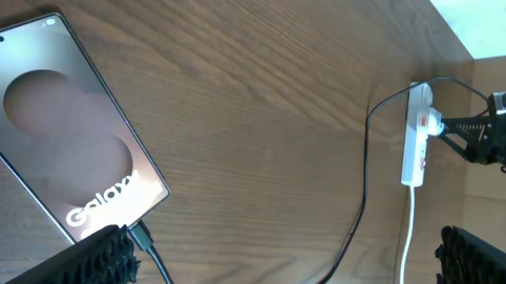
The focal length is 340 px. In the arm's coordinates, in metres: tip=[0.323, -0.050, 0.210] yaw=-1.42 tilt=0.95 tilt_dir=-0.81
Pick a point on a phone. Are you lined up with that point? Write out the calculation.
Phone: at (34, 99)
Going straight down, the gripper lands at: (58, 177)
Offset right in the image ~ -0.016 m
Offset up in the image ~ 0.053 m
Image right, in the arm's axes = (cos(yaw), sin(yaw)) = (cos(-1.42), sin(-1.42)) = (0.150, -0.989)
Image up, in the arm's axes = (-sin(yaw), cos(yaw)) = (0.989, 0.150)
Move = offset right * image right + offset up * image up = -0.016 * (0.150, -0.989) + 0.053 * (0.989, 0.150) = (0.050, 0.024) m
Goal = tip + move = (0.323, -0.050) + (0.050, 0.024) = (0.373, -0.026) m
Length of the move = sqrt(0.050**2 + 0.024**2) = 0.055 m
Lined up (within 0.02 m)? 0.055 >= 0.02, so no
